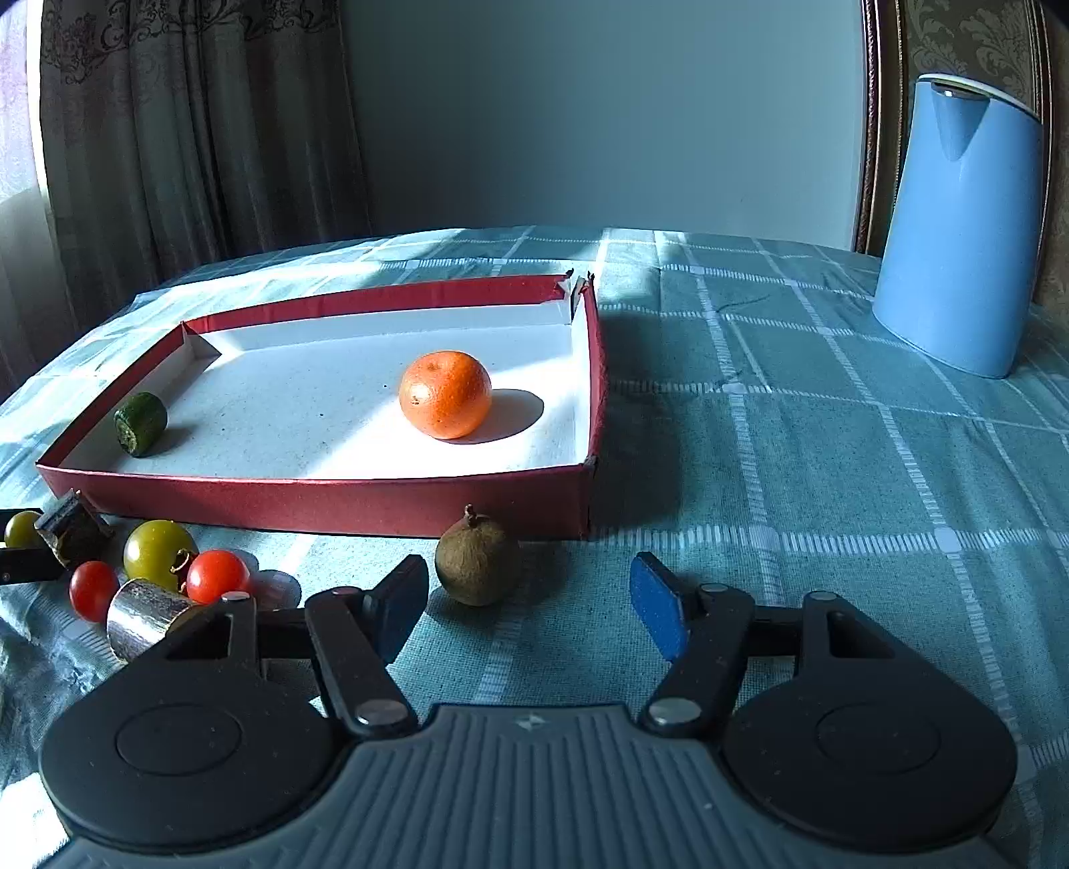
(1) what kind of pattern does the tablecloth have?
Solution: it has pale lines crossing to make a big check pattern.
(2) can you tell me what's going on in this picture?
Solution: an open black gripper is reaching over a cloth-covered table with a shallow red and white box, an orange fruit, some other small items and a tall blue jug.
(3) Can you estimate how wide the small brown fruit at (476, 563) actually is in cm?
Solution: approximately 2.8 cm
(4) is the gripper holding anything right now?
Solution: no, it's open and empty
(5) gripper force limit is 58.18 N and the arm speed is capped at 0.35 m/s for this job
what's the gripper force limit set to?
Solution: 58.18 N
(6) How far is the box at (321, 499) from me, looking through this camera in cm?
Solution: approximately 17.7 cm
